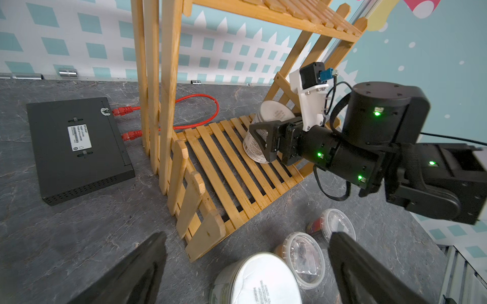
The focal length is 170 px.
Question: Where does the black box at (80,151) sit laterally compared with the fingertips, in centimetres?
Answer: 24.5 cm left

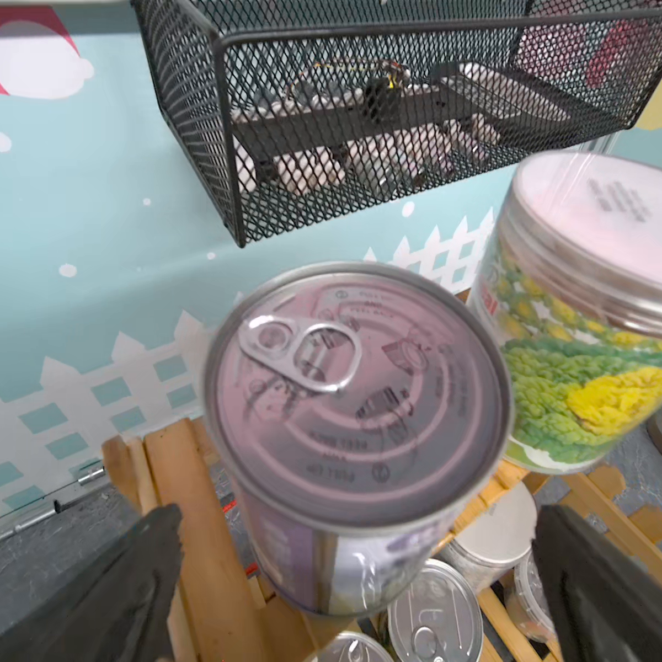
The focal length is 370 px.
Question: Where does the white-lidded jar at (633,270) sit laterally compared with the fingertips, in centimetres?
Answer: 7.5 cm right

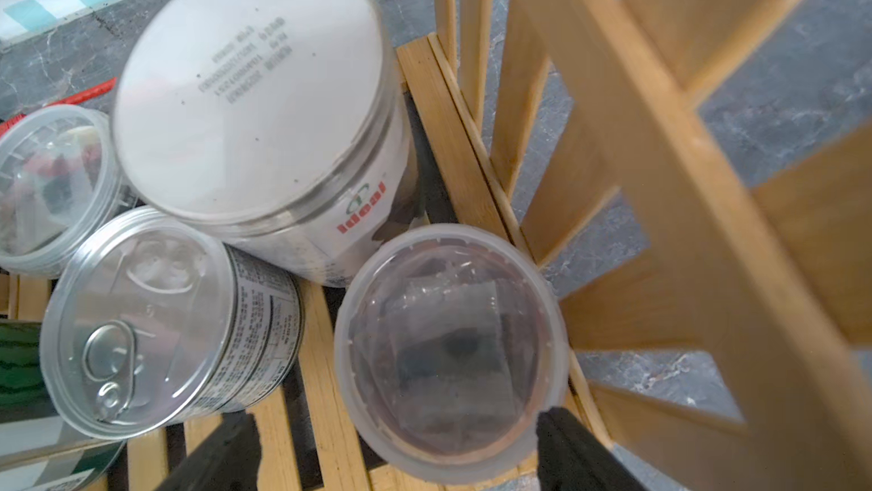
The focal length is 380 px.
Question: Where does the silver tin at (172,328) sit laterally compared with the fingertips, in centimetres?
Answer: 8.2 cm left

